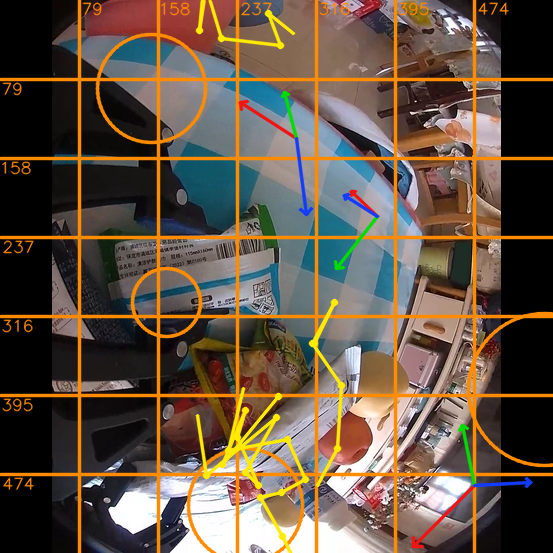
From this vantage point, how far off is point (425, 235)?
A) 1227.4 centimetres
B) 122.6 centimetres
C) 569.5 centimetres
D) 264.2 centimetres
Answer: B)
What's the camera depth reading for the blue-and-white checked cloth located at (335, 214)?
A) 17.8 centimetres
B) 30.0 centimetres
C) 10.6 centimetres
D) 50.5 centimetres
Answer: A)
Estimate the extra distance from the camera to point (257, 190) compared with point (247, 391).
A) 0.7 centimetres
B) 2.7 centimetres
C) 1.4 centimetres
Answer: B)
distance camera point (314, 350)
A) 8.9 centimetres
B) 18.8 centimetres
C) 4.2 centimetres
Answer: B)
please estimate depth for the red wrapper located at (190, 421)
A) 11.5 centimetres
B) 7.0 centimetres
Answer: A)
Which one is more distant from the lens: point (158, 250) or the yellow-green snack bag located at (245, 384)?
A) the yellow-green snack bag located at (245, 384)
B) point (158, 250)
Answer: A)
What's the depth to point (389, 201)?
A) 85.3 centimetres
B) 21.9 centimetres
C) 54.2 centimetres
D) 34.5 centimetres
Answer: B)
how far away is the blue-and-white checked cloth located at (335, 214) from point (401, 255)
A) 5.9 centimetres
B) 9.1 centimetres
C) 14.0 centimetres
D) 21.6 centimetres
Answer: C)
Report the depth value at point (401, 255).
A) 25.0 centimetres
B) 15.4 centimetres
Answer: A)
